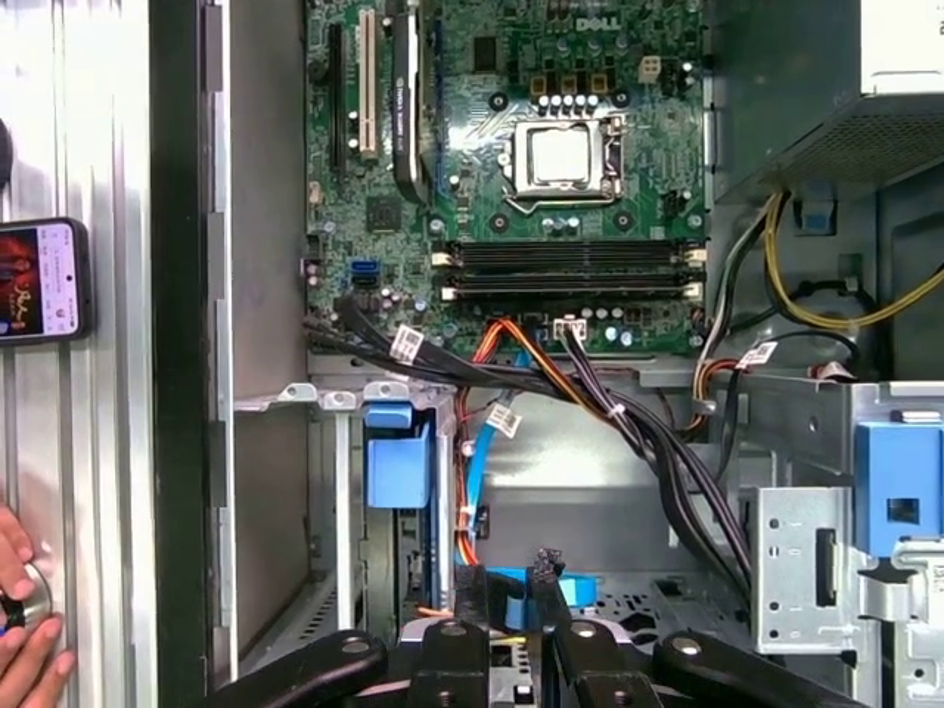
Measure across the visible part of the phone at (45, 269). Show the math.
Physical span ≈ 7.9 cm
Endpoints: (45, 219), (45, 341)
Span in pixels = 341 - 219 = 122 px
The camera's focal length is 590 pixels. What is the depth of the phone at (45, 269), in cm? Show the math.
Depth = focal length × physical span / span in pixels = 590 × 7.9 / 122 = 38.2 cm
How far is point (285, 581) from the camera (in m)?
0.316
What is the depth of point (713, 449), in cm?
30.6
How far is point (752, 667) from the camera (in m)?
0.100
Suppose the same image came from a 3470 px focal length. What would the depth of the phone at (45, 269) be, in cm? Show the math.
Depth = focal length × physical span / span in pixels = 3470 × 7.9 / 122 = 224.7 cm
